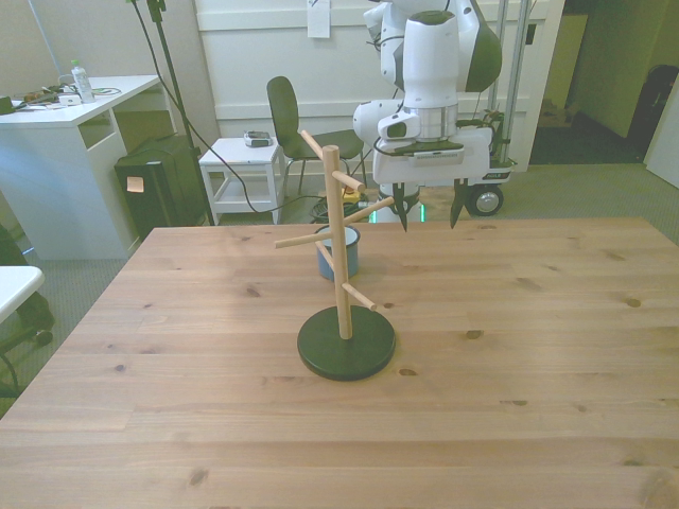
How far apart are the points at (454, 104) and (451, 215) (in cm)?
19.8
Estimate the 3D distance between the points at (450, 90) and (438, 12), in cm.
11.2
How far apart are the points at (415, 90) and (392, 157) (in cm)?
11.2
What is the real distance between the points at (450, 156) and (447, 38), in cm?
18.0
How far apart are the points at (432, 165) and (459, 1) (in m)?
0.312
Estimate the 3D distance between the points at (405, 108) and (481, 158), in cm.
15.3
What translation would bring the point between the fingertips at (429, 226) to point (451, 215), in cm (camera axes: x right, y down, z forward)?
3.7, -1.8, -1.7
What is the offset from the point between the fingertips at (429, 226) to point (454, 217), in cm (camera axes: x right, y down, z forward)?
4.2, -1.4, -2.2
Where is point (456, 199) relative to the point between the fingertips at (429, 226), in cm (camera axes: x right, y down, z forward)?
4.1, -4.5, -3.8
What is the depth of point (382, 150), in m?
0.685
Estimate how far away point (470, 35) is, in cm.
67.7
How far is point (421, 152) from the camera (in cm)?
69.4
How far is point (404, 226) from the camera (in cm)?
76.5
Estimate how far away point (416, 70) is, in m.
0.617
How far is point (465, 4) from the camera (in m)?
0.732
